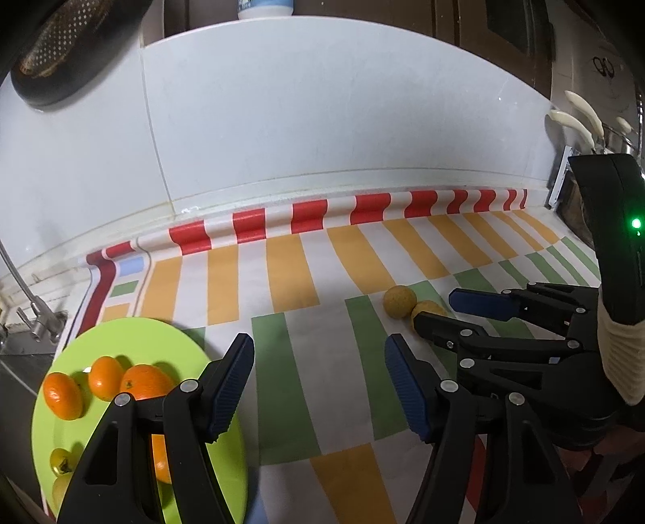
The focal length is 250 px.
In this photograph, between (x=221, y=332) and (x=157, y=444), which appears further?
(x=221, y=332)

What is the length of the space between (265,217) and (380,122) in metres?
0.169

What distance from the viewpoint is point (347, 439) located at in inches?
4.84

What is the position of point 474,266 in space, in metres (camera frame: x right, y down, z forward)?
(0.170, -0.008, 0.234)

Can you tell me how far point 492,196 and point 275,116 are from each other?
0.337m

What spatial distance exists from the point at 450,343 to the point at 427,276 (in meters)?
0.113

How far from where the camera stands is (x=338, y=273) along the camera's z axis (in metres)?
0.230

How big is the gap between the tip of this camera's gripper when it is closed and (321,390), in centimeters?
4.4

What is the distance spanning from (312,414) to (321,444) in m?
0.020

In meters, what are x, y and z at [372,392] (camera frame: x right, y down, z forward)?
(0.034, 0.077, 0.146)

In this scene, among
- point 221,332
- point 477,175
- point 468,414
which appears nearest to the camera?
point 468,414

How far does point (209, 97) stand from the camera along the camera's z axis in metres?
0.176

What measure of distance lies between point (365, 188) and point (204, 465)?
0.945 feet

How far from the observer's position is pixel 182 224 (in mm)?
233

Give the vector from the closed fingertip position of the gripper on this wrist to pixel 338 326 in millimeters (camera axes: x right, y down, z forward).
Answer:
(15, 5, 56)

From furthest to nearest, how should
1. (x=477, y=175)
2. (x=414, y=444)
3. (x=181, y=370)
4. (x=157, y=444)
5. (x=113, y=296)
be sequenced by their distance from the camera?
(x=477, y=175) → (x=113, y=296) → (x=181, y=370) → (x=414, y=444) → (x=157, y=444)

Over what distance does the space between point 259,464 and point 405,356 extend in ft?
0.347

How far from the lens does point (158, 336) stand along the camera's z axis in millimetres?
156

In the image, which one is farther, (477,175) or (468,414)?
(477,175)

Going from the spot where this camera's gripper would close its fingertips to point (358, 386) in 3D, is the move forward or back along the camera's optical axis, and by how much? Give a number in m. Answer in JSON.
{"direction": "forward", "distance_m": 0.019}

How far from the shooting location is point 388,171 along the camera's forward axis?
0.279 m

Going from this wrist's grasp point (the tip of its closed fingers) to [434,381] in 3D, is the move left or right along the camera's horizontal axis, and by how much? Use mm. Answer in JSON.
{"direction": "right", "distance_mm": 41}

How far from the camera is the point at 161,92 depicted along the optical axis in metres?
0.153

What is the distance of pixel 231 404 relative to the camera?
0.077m

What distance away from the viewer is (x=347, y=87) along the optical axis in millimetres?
202

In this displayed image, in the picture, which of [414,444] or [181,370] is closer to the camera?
[414,444]

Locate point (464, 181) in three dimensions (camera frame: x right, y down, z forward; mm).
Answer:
(219, -140, 309)
